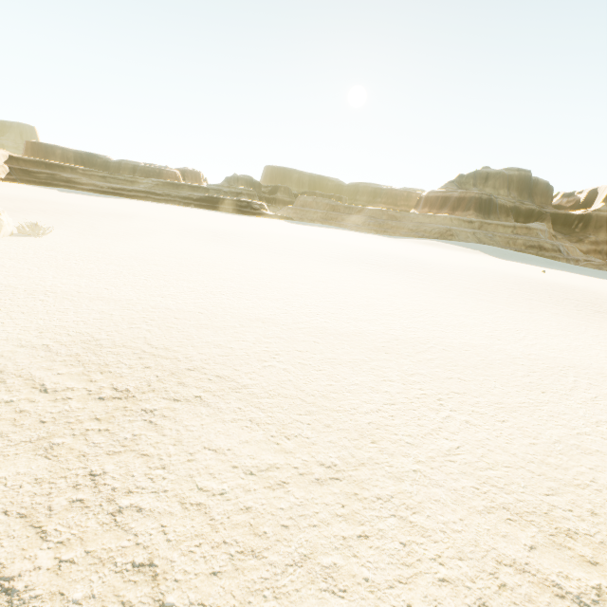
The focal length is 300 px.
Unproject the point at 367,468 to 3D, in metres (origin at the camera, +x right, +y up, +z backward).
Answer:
(0.91, -2.33, -4.30)

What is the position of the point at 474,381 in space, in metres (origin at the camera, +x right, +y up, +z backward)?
(4.14, -1.89, -7.34)

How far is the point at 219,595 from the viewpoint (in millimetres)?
2682

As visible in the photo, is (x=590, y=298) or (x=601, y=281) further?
(x=601, y=281)

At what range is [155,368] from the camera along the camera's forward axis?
19.7 ft

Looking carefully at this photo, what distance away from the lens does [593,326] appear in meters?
14.7

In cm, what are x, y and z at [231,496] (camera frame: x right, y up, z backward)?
(-85, -229, -360)

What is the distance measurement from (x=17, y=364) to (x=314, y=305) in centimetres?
840

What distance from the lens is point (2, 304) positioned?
7.90m

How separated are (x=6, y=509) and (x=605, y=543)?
6777mm

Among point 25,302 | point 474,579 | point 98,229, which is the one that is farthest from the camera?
point 98,229

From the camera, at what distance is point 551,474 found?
467 centimetres

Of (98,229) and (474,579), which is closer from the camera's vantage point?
(474,579)

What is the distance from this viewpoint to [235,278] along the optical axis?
1427 cm

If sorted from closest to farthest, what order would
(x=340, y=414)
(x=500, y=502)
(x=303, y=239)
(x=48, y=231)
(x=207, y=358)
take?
(x=500, y=502) → (x=340, y=414) → (x=207, y=358) → (x=48, y=231) → (x=303, y=239)

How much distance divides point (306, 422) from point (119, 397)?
3.12 meters

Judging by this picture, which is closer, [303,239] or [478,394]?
[478,394]

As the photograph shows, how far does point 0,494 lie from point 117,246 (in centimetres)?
1760

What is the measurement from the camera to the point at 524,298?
1988 cm

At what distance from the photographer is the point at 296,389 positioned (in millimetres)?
5977

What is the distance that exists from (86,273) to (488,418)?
13705 millimetres

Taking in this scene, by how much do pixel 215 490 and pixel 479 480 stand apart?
3.67 m

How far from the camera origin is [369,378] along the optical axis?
22.2 ft
